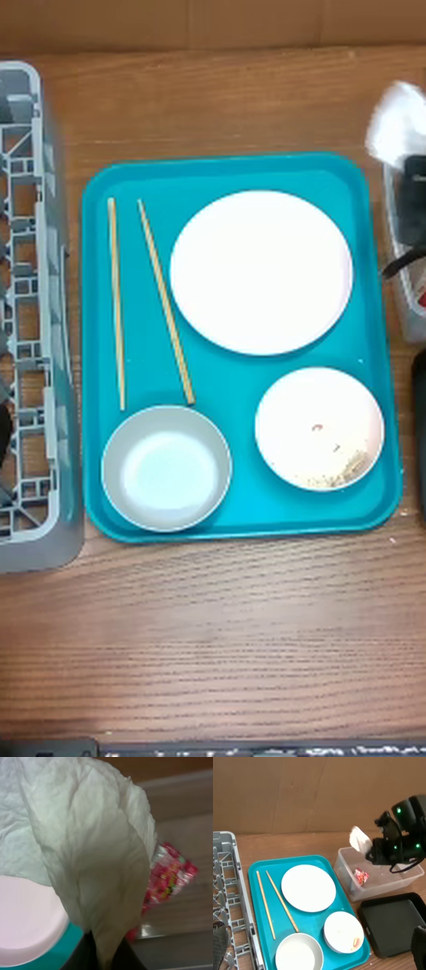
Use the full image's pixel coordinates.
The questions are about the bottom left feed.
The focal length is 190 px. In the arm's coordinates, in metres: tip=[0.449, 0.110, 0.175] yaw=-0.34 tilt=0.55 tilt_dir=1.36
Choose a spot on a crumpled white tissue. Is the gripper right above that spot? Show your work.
Crumpled white tissue: pixel (63, 846)
Where the gripper would land: (112, 902)
Gap right in the picture ≈ -0.019 m
Gap up in the picture ≈ 0.043 m
Picture right, in the arm's axes = (cos(yaw), sin(yaw)) = (cos(-0.34), sin(-0.34)) = (0.943, -0.333)
Picture up, in the arm's axes = (-sin(yaw), cos(yaw)) = (0.333, 0.943)
Move = gap right × picture right + gap up × picture up = -0.019 × (0.943, -0.333) + 0.043 × (0.333, 0.943) = (-0.004, 0.047) m
Target = tip + move = (0.449, 0.110) + (-0.004, 0.047) = (0.445, 0.157) m
Length of the move = √((-0.004)² + 0.047²) = 0.047 m
Lined up (within 0.02 m)? 0.047 ≥ 0.02, so no
